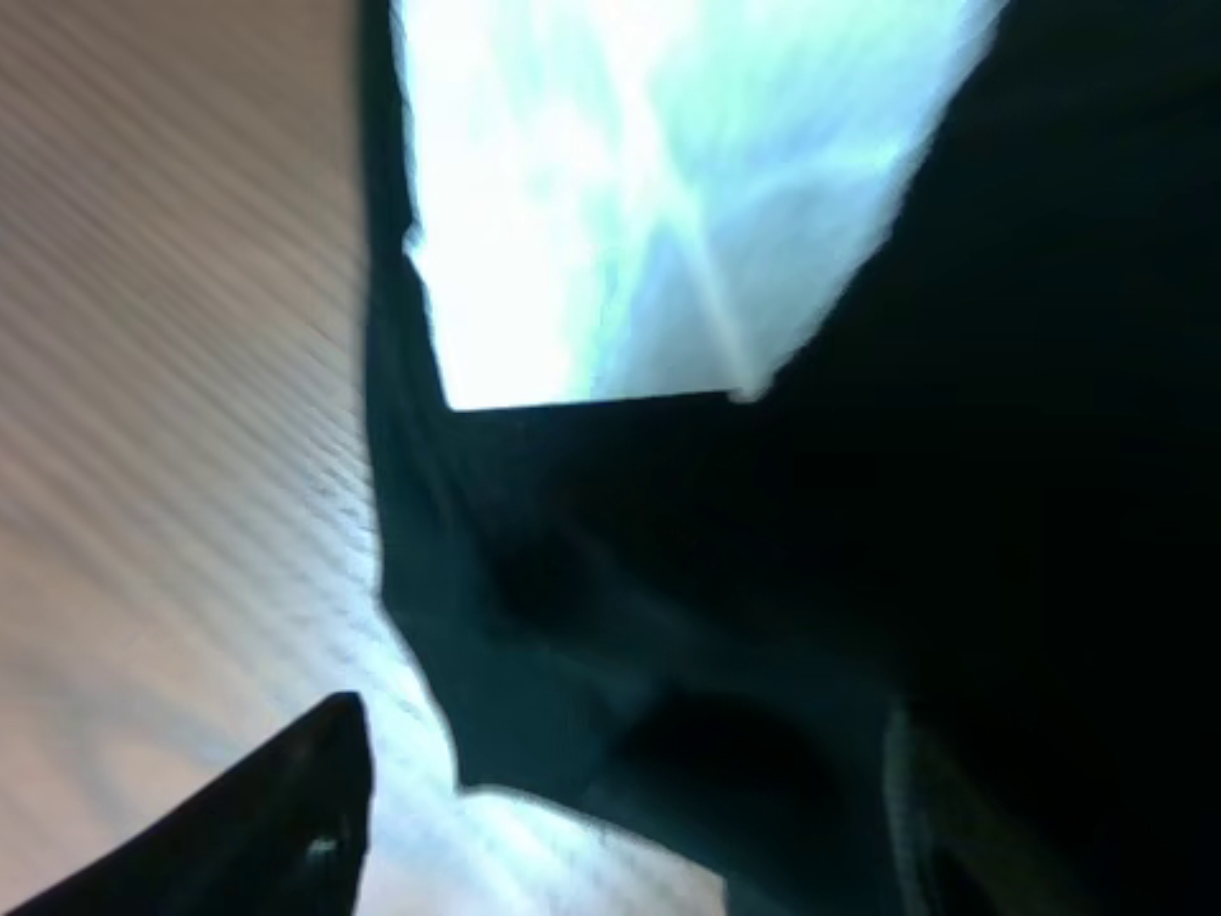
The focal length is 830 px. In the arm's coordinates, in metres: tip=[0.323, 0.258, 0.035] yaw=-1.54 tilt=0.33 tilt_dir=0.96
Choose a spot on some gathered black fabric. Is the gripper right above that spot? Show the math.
Gathered black fabric: at (1056, 517)
Where the gripper would land: (690, 615)
Gap right in the picture ~ 0.052 m
Gap up in the picture ~ 0.020 m
Picture right, in the arm's axes = (cos(yaw), sin(yaw)) = (cos(-1.54), sin(-1.54)) = (0.031, -1.000)
Picture up, in the arm's axes = (-sin(yaw), cos(yaw)) = (1.000, 0.031)
Move = gap right * picture right + gap up * picture up = 0.052 * (0.031, -1.000) + 0.020 * (1.000, 0.031) = (0.022, -0.051) m
Goal = tip + move = (0.323, 0.258) + (0.022, -0.051) = (0.345, 0.207) m
Distance to move = sqrt(0.022**2 + (-0.051)**2) = 0.056 m
Lined up (within 0.02 m)? 0.056 >= 0.02, so no
